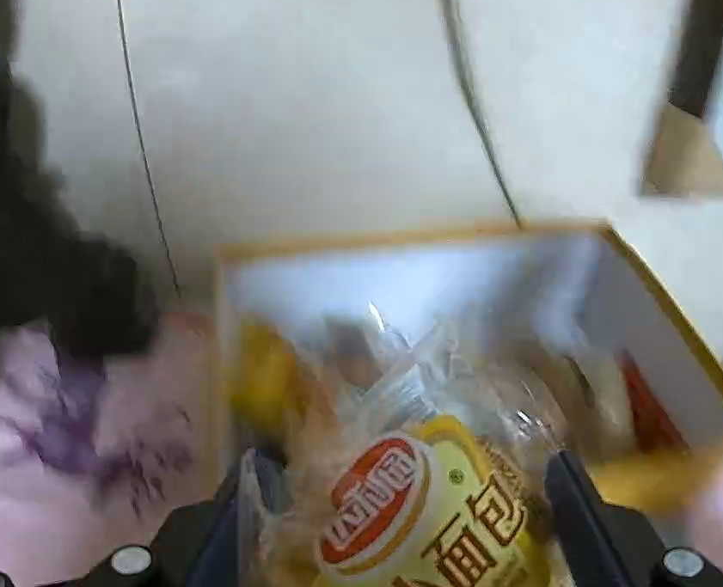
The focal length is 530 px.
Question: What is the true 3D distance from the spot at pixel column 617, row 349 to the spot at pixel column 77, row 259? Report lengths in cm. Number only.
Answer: 46.5

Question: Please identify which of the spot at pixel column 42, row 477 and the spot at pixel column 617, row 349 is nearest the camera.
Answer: spot at pixel column 42, row 477

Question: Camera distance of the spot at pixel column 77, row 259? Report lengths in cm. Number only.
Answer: 39.5

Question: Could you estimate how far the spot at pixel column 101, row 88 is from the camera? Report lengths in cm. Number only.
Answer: 37.9

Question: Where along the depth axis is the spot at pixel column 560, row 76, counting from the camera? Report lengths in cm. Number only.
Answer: 40.3

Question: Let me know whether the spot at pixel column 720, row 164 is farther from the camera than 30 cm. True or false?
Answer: True.

